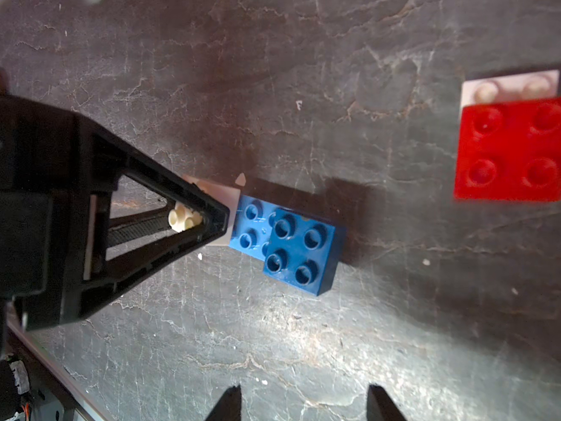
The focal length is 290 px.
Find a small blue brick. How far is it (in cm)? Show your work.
Position in the image: (300, 253)
Opposite edges: (291, 284), (312, 219)
Apparent size = √((312 − 291)² + (284 − 219)²) = 68 px
Real size ≈ 3.0 cm
Depth = focal length × real size ÷ apparent size = 290 × 3.0 ÷ 68 = 12.8 cm
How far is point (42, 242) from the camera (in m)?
0.085
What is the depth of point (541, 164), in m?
0.093
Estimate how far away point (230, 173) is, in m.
0.201
